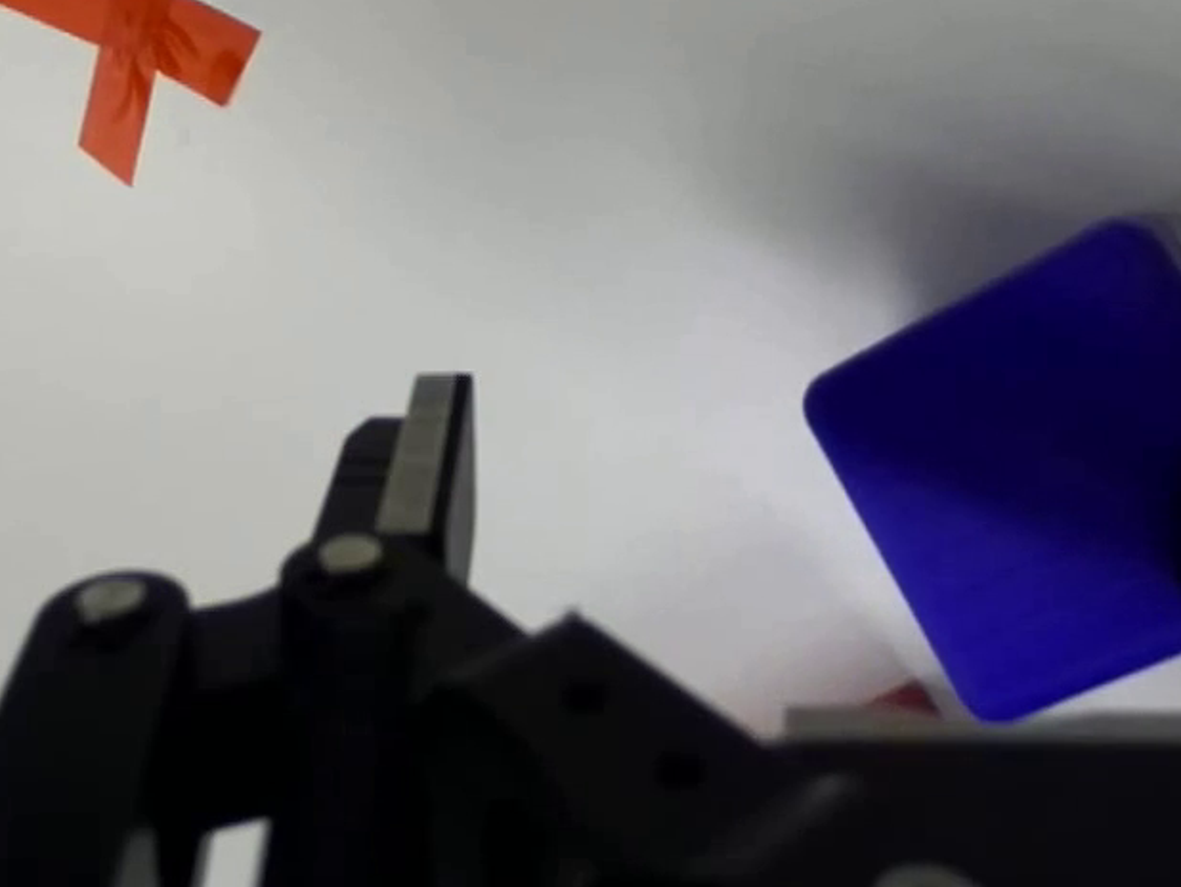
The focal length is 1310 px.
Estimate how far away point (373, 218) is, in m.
0.266
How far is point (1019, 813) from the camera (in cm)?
8.0
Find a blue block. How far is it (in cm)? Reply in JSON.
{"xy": [1009, 427], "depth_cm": 16.4}
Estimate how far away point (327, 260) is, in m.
0.272
